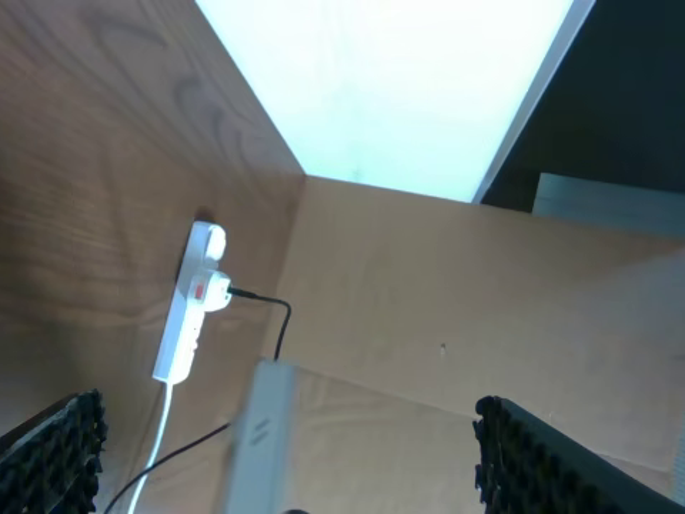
Estimate how far from the lens the spot at pixel column 418, row 299 is. (Unit: centimetres) A rough figure will do.
=> Looks like 96 cm.
How far into the scene is the spot at pixel column 408, row 446, counting from the camera? (Unit: centimetres) A rough figure will do.
=> That's 91 cm.
How long would a straight line from the spot at pixel column 197, row 202 to the spot at pixel column 408, row 446 be? (Unit: centimetres) A rough figure will do.
=> Best guess: 63 cm.
The spot at pixel column 507, row 354: how much farther than the spot at pixel column 130, row 286? (Unit: centimetres) A rough figure will do.
=> Something like 43 cm.
depth of the spot at pixel column 210, row 473
(Unit: centimetres) A rough figure will do.
=> Close to 85 cm.
What's the z-distance of the spot at pixel column 197, row 202 from the camera? (Unit: centimetres) A rough figure will do.
=> Maybe 59 cm.
